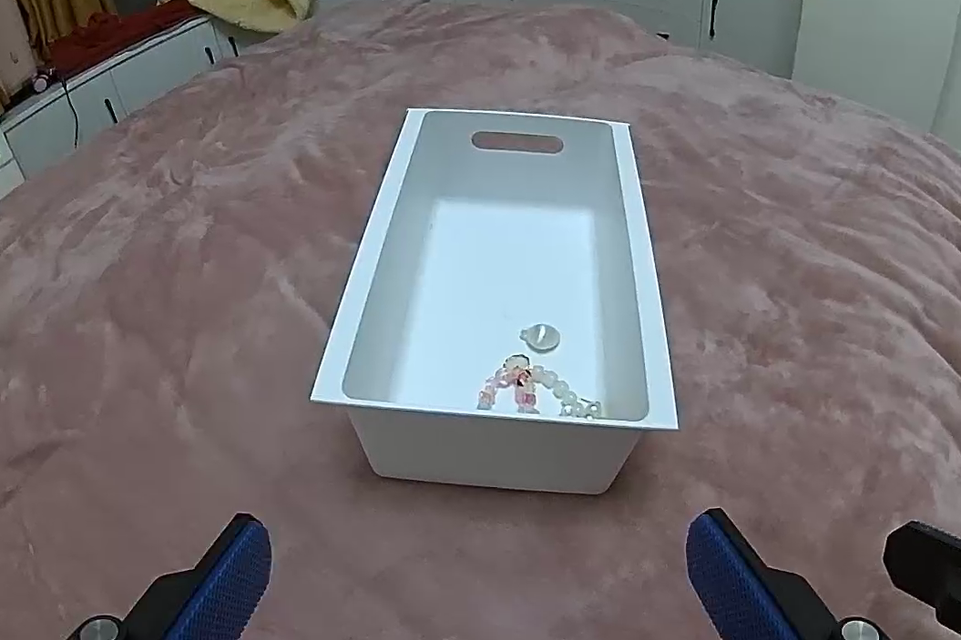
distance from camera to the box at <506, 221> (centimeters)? 49.6 centimeters
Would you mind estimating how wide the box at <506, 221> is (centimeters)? 18.3 centimeters
